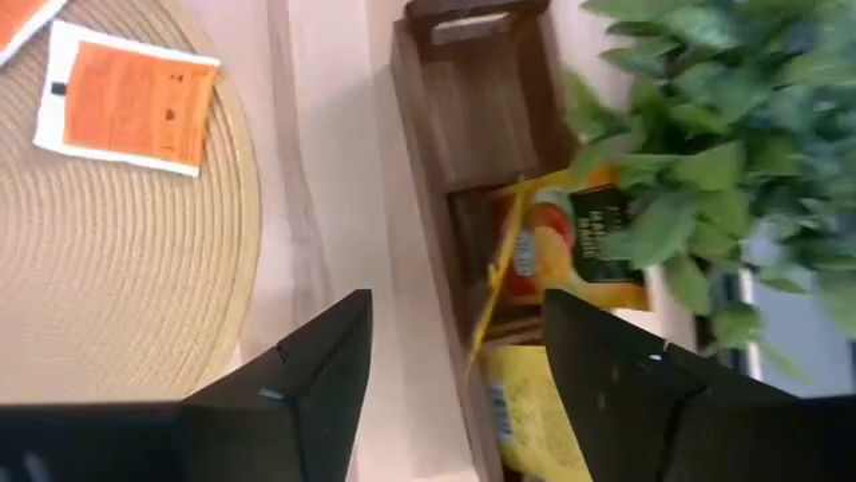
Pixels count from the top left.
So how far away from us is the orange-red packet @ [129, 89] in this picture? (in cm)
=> 22.6 centimetres.
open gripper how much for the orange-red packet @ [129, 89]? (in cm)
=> 8.3 centimetres.
